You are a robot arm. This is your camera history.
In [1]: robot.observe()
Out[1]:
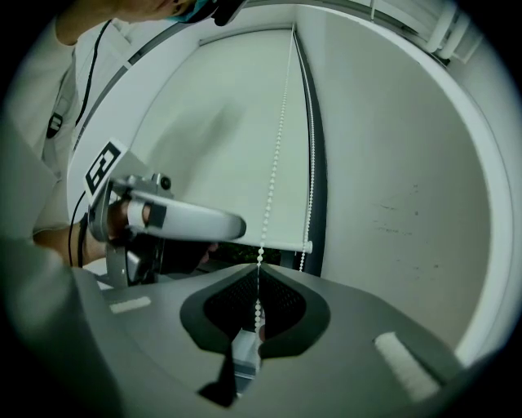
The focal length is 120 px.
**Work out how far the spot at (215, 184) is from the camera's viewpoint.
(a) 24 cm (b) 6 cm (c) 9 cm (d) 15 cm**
(a) 24 cm

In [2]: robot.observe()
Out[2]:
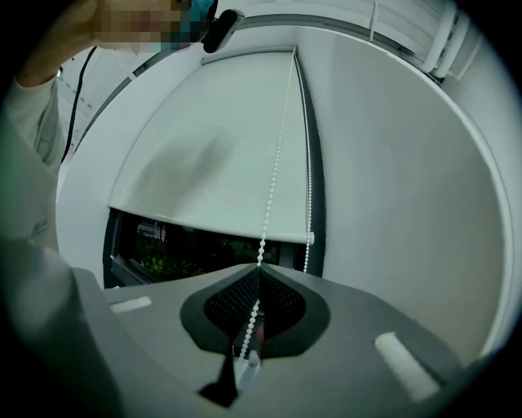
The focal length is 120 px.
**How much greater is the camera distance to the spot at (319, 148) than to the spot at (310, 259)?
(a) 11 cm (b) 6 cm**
(b) 6 cm

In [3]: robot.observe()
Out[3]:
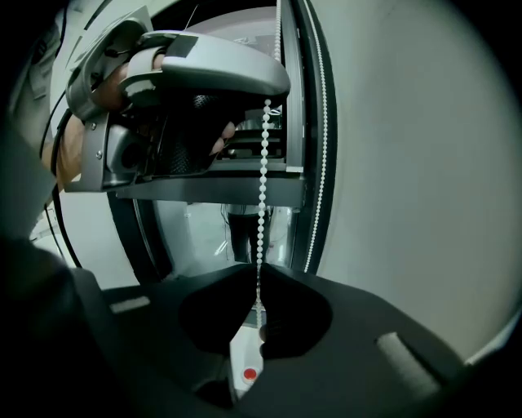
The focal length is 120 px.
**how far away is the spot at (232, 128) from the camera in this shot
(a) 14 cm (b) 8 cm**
(b) 8 cm

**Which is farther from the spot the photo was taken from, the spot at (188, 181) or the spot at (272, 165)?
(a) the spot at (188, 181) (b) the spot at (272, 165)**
(a) the spot at (188, 181)

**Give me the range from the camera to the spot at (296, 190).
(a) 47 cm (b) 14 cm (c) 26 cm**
(c) 26 cm

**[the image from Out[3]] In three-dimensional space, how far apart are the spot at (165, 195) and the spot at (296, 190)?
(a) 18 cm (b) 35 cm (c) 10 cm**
(b) 35 cm

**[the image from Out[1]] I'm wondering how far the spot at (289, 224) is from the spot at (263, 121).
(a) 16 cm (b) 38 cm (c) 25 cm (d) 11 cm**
(c) 25 cm

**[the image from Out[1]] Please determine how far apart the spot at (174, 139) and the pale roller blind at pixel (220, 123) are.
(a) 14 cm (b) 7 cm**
(a) 14 cm

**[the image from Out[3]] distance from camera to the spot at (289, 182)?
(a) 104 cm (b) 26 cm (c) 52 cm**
(b) 26 cm

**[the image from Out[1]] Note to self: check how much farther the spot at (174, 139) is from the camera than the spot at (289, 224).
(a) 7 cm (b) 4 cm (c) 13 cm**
(b) 4 cm

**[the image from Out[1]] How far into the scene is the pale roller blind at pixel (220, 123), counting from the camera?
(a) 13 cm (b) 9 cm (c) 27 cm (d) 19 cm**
(c) 27 cm

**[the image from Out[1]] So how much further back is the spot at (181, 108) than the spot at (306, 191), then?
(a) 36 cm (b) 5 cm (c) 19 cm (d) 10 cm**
(b) 5 cm

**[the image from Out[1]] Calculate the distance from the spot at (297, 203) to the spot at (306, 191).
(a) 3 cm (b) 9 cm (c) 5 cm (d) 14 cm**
(a) 3 cm

